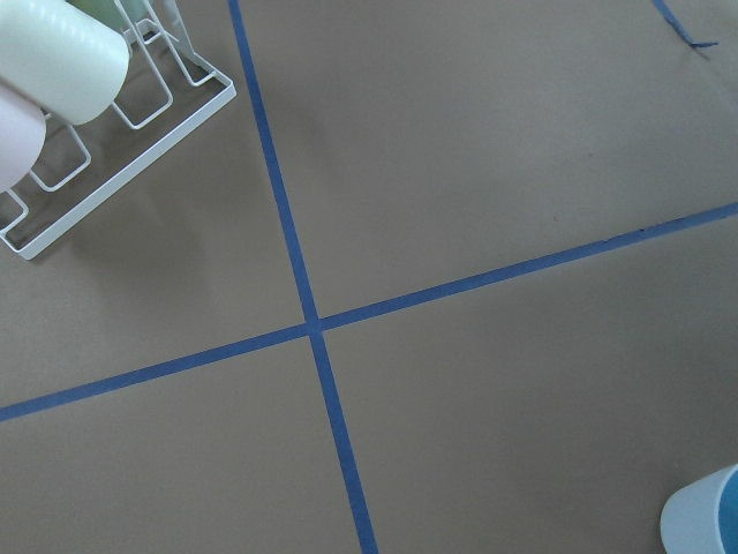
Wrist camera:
Query: Measure how far the surface at (29, 444) and the surface at (112, 135) are from each other. No need to be exact.
Result: approximately 26 cm
Query: How far is the surface at (600, 435) from where the picture was taken? No need to be exact.
Result: approximately 36 cm
Query: Work out whether the surface at (633, 394) or the surface at (112, 135) is the more distant one.
Result: the surface at (112, 135)
Query: what is distance of the surface at (321, 423) to the camera
No need to be exact.
Result: approximately 37 cm
Query: In this picture, how far from the camera is the surface at (29, 444)? No need to be exact.
Result: approximately 37 cm
Query: I'd like the distance from the camera to the surface at (296, 438). No need to be exact.
Result: approximately 36 cm
